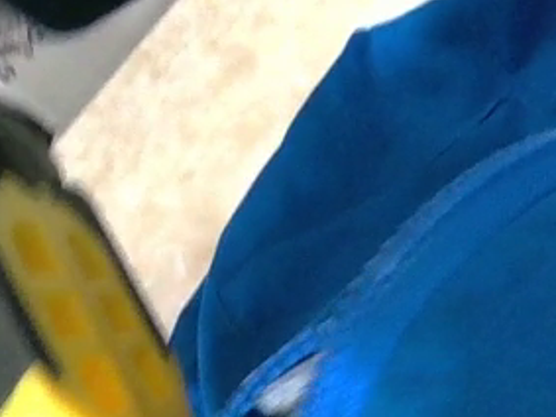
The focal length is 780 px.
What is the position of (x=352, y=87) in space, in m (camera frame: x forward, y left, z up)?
(0.261, -0.024, 0.039)

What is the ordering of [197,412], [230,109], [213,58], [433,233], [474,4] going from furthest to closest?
[213,58], [230,109], [474,4], [197,412], [433,233]

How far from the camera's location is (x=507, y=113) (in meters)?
0.23

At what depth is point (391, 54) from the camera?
10.13 inches

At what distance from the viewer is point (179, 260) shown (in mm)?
345

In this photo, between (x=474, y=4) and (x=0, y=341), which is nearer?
(x=0, y=341)

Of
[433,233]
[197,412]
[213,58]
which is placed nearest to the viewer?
[433,233]

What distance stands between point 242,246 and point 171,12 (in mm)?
350

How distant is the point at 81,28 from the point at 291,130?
0.12 m

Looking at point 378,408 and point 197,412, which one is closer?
point 378,408

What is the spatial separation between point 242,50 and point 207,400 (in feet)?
0.86

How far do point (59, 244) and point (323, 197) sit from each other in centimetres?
12.1

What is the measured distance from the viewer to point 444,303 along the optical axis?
0.10m

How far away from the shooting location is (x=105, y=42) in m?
0.63

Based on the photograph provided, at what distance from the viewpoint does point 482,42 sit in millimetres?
240

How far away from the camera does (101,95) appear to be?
1.819ft

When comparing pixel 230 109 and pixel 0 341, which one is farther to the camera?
pixel 230 109

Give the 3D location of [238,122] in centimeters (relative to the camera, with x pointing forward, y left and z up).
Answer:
(38.4, 1.9, 4.0)

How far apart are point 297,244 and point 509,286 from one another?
0.435 ft

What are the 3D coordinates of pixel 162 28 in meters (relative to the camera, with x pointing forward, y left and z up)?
(0.546, 0.079, 0.121)

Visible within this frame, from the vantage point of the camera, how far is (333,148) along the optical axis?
0.25 metres

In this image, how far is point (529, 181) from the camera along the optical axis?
3.98 inches

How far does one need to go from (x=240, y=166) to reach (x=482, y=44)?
0.14 m
